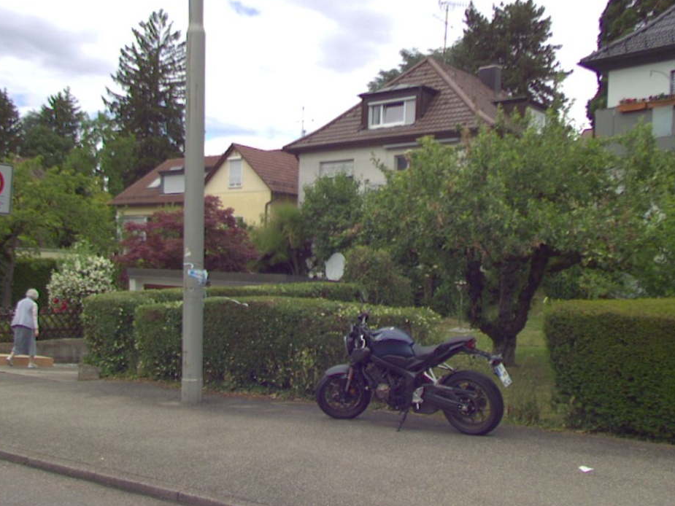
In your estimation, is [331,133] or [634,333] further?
[331,133]

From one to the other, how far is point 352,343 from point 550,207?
2.97 metres

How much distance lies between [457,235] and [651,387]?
3897 mm

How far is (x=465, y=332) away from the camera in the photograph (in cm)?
690

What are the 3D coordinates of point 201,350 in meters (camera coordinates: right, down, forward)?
(-1.70, 1.17, 8.94)

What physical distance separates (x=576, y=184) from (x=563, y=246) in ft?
3.13

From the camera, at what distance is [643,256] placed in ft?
35.8

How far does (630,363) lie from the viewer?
6.75m

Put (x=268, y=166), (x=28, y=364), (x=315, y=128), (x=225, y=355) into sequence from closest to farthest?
(x=225, y=355), (x=28, y=364), (x=315, y=128), (x=268, y=166)

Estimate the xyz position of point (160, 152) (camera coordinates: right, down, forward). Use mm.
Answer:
(-17907, -9872, 73010)

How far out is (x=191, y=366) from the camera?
8.76 metres

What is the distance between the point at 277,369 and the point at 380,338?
105 inches

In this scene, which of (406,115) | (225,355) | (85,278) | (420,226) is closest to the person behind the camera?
(420,226)

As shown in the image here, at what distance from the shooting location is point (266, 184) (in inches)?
1657

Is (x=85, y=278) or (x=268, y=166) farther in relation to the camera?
(x=268, y=166)

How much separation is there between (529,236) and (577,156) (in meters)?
2.08

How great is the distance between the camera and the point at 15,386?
10.4 meters

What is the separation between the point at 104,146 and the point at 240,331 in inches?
2394

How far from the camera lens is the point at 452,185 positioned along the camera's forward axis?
999 centimetres

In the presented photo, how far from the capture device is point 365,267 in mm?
17294

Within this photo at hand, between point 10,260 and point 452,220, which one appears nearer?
point 452,220

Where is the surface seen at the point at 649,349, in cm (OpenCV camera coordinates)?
(278, 84, 662)

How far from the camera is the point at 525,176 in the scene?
379 inches
